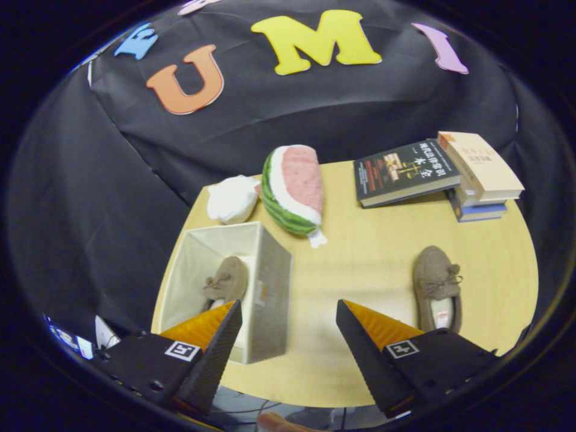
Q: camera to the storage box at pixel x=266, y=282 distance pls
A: About 30.8 cm from the camera.
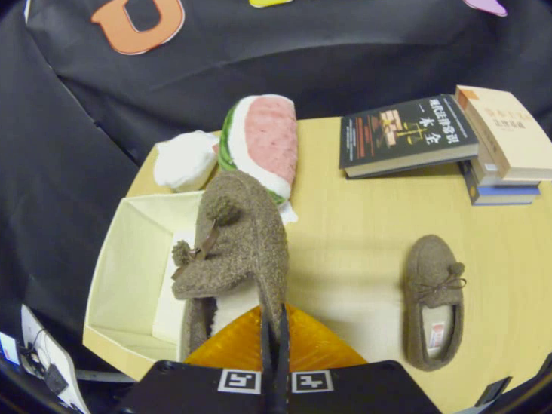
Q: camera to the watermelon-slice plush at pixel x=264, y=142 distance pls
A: About 41.6 cm from the camera.
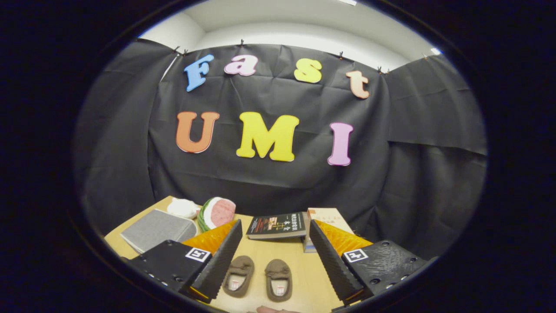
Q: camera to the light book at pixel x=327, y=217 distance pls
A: About 56.3 cm from the camera.
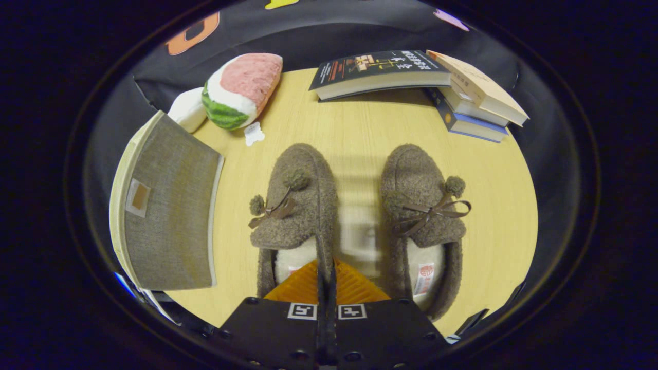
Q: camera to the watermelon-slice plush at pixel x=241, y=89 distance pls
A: About 20.2 cm from the camera.
